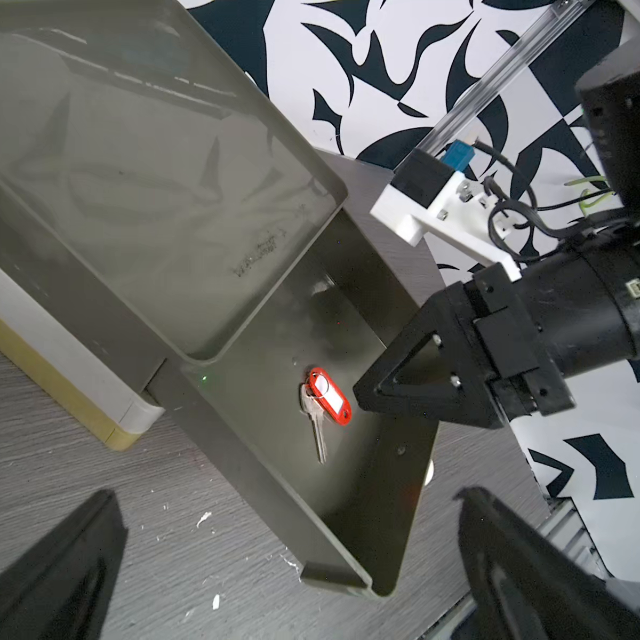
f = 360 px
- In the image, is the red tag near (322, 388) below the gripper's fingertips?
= no
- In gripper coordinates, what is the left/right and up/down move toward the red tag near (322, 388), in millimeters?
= 29 right; 84 down
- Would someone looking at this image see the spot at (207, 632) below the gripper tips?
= yes
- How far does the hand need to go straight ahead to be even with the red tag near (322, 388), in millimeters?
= 154
